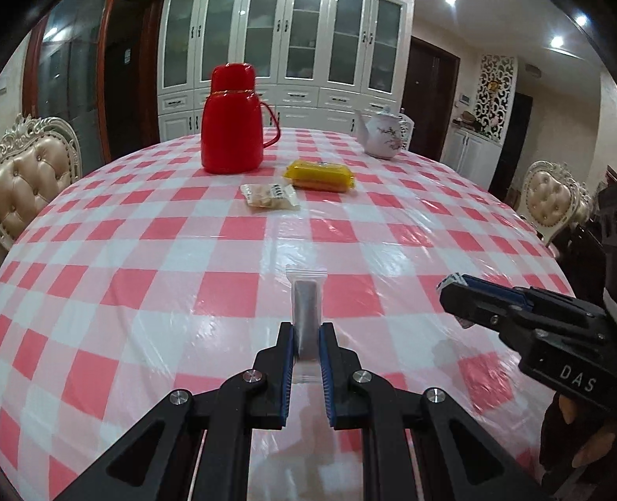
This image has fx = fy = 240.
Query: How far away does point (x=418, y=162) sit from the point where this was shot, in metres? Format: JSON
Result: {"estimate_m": 0.722}
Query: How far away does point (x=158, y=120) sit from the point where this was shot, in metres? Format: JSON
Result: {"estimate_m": 1.764}
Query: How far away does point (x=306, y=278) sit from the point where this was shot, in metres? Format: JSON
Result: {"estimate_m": 0.136}
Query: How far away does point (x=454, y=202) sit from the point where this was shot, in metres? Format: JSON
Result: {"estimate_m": 0.467}
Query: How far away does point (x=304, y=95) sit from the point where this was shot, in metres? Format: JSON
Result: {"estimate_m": 1.878}
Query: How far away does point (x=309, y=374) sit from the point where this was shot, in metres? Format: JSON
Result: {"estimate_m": 0.110}
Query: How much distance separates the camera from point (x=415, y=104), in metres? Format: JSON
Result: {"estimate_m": 2.748}
